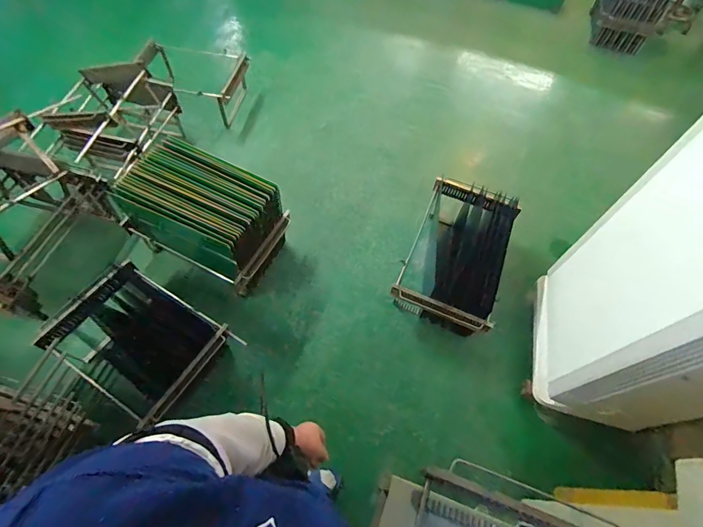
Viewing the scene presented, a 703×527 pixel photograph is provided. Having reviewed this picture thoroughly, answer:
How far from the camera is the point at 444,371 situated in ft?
5.533

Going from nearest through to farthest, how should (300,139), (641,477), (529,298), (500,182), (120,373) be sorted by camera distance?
(641,477) < (120,373) < (529,298) < (500,182) < (300,139)

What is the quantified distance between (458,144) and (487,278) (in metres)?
1.297

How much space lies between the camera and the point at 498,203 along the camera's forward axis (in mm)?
1819

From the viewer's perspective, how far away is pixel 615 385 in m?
1.182

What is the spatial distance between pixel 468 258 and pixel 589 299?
1.588 feet

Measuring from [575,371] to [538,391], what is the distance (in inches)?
9.66

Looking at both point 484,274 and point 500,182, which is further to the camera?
point 500,182

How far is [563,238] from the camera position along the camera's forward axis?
6.703 feet

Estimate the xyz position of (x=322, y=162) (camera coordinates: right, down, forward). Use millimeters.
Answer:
(-183, -643, 2375)

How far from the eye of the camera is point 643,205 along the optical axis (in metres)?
1.196

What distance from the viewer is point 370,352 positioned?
1.675m

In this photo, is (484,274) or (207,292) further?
(207,292)

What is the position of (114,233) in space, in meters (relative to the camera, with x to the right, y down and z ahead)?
(-1.172, -0.147, 1.840)

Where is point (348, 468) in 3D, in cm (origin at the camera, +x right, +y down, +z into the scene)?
(-1.2, 78.6, 142.7)

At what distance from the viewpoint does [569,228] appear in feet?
6.840

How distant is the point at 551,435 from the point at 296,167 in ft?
6.247

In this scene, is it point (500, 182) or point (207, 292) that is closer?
point (207, 292)

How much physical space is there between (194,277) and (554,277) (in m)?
1.724

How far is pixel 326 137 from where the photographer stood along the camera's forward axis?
8.089ft

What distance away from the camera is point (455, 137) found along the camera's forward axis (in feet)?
8.594

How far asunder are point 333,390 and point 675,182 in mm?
1387

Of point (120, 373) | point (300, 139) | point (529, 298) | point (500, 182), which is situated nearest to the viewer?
point (120, 373)
